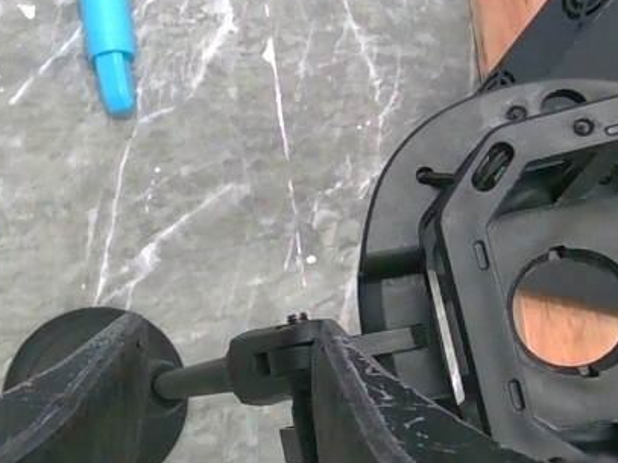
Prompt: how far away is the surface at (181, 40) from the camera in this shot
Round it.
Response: It's roughly 48 cm from the lens.

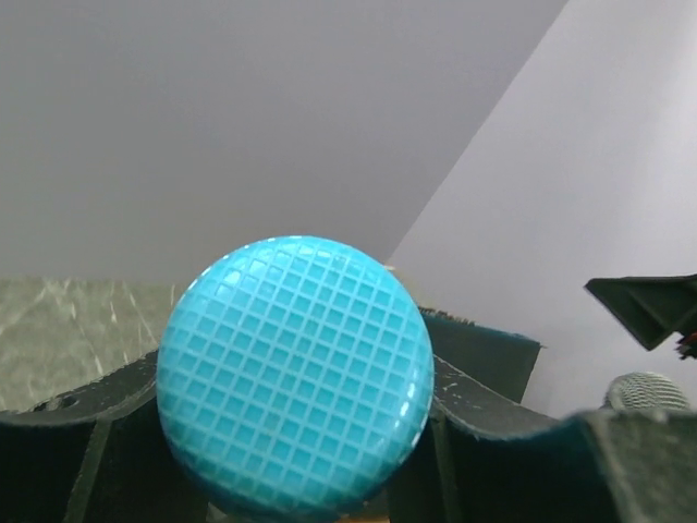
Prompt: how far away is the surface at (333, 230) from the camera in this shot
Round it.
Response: It's roughly 101 cm from the lens.

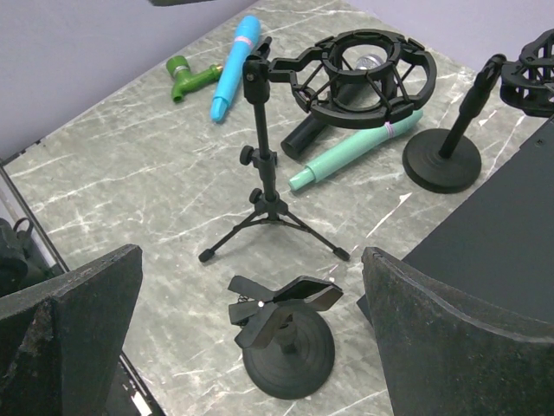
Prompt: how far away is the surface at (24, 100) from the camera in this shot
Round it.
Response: It's roughly 62 cm from the lens.

